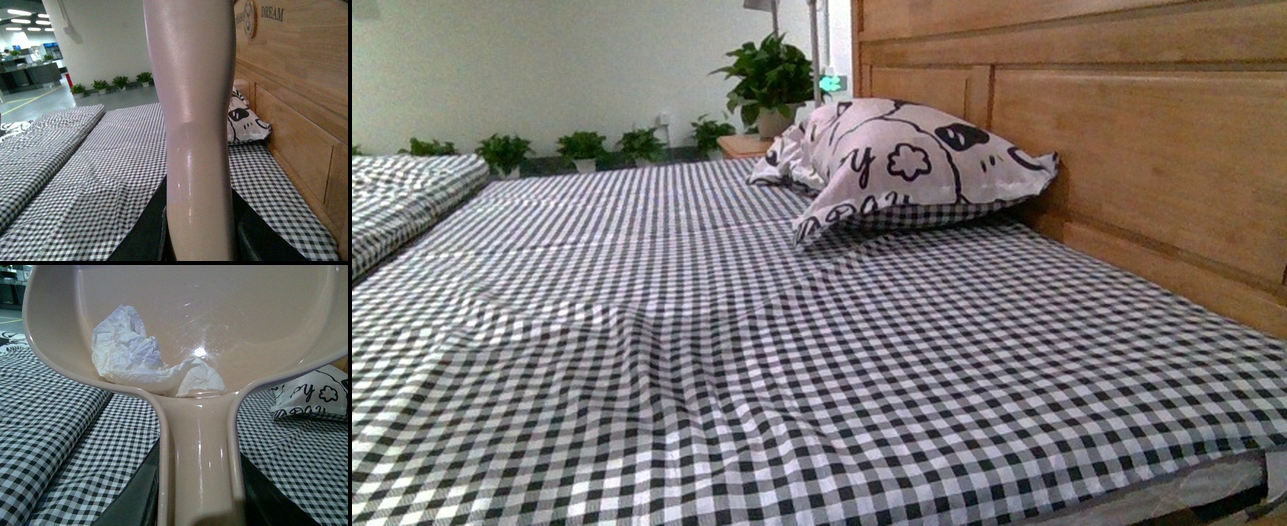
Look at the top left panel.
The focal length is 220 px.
Q1. I want to know how far the brush seen at (193, 108) is from the camera. Give it in inches. A rough figure will do. Reply in plain English.
A1. The brush seen at (193, 108) sits about 3 inches away.

Q2. Range to the point at (191, 145) in inches? A rough figure will do. Reply in plain English.
A2. 3 inches or so.

Q3. Okay, how far behind the point at (252, 103) does the point at (12, 131) sit in inches? A rough figure will do. Reply in plain English.
A3. Looks like 23 inches.

Q4. Does the point at (30, 154) lie beyond 80 inches of the camera? (yes/no)
A4. no

Q5. Which is farther from the spot the photo was taken from, the point at (197, 69) or the point at (264, 190)? Reply in plain English.
A5. The farther one is the point at (264, 190).

Q6. Length of the straight line joining the point at (12, 131) and the brush seen at (193, 108) in inches? A rough figure will do. Reply in plain English.
A6. Roughly 77 inches.

Q7. Give the 3D distance separating the point at (155, 75) and the point at (252, 103). Give it in inches. A rough figure will do. Reply in plain English.
A7. About 41 inches apart.

Q8. How far does the point at (197, 69) sit from the point at (191, 145) in inches? A rough figure will do. Reply in plain English.
A8. My estimate is 1 inch.

